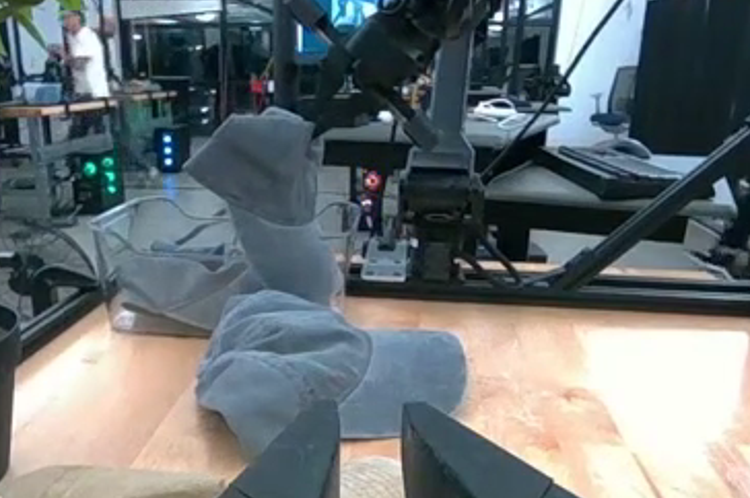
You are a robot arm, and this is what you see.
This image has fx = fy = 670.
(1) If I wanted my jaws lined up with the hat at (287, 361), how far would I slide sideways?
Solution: Left by 0.8 inches.
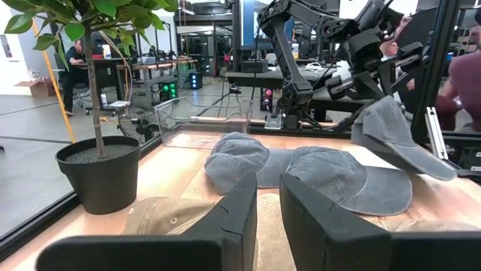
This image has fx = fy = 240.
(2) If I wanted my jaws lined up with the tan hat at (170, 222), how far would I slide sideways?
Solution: Left by 3.6 inches.
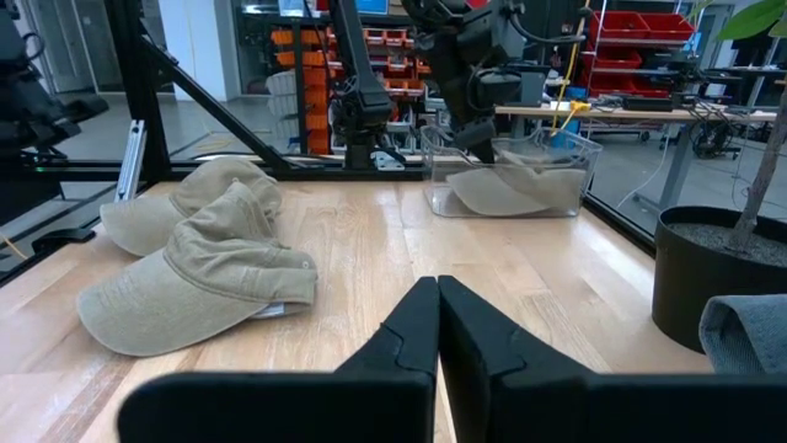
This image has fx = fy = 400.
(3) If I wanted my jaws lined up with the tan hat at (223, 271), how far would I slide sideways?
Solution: Left by 6.4 inches.
